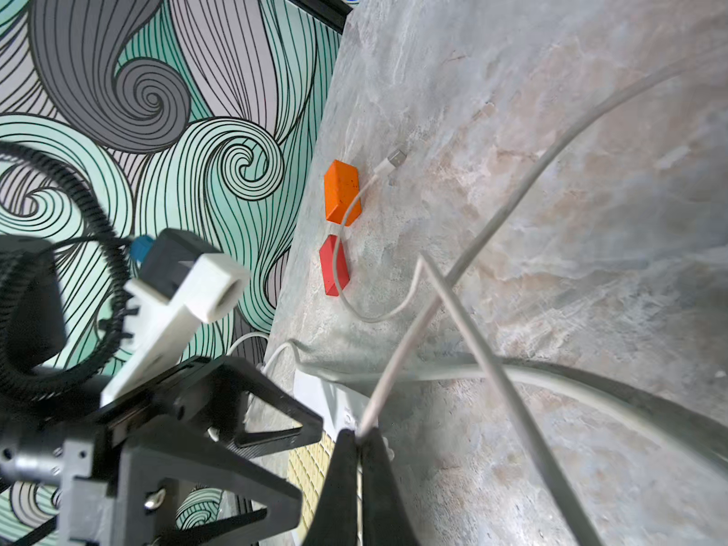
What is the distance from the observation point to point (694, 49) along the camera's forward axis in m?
0.118

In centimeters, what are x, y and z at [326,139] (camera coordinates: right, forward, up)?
(-5.4, 44.1, 18.1)

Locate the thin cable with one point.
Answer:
(386, 373)

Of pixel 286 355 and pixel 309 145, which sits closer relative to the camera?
pixel 286 355

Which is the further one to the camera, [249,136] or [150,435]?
[249,136]

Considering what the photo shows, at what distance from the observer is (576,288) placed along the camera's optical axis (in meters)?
0.139

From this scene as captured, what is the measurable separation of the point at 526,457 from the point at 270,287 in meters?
0.495

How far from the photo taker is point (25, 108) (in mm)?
372

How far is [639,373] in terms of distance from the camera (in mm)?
118

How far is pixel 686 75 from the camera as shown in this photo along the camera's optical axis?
11.9 cm

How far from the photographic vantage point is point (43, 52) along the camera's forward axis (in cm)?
36.7

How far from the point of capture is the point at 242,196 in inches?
20.16

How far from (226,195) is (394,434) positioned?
0.440 metres

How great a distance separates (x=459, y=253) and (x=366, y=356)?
0.118 metres

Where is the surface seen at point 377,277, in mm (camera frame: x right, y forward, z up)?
(12, 264, -3)

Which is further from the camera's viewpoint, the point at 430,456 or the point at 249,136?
the point at 249,136

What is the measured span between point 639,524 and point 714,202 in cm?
10.9

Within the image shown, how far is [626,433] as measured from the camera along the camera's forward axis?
0.390 ft
